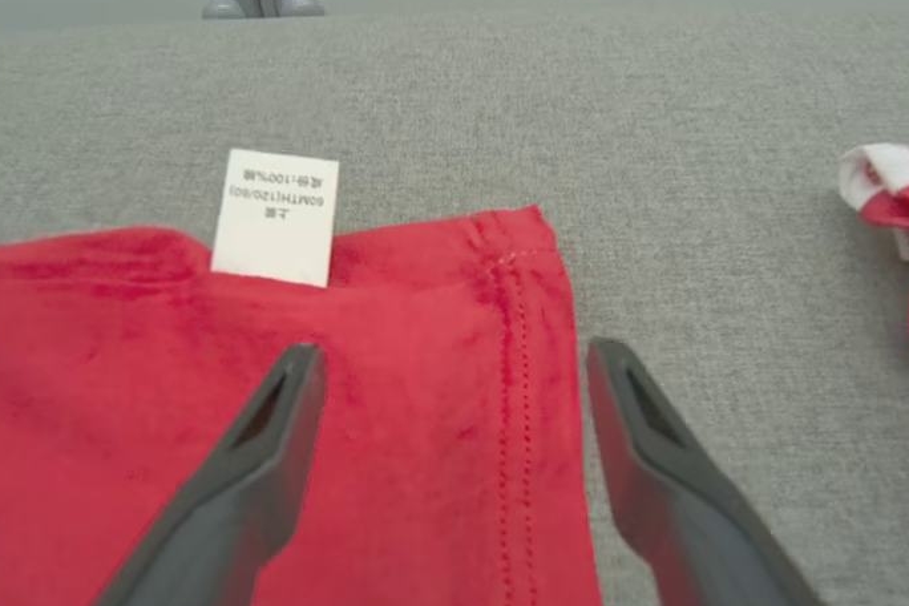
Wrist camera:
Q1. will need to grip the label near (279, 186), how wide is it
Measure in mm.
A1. Approximately 26 millimeters

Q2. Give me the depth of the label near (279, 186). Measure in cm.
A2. Approximately 15.5 centimeters

